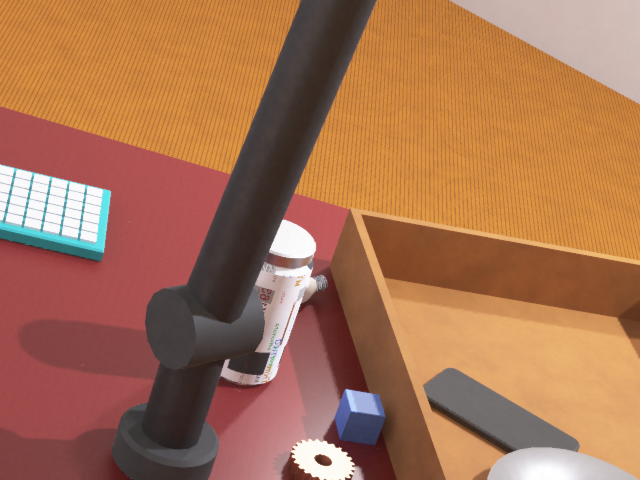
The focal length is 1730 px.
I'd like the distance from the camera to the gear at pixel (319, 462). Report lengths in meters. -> 1.55
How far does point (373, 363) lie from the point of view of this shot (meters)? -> 1.69
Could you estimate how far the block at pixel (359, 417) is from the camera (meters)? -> 1.59
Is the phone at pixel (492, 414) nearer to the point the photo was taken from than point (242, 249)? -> No
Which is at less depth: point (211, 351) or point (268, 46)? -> point (211, 351)
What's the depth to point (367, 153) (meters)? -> 4.27
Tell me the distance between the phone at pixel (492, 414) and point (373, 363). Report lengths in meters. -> 0.13
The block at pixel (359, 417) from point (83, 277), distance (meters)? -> 0.32
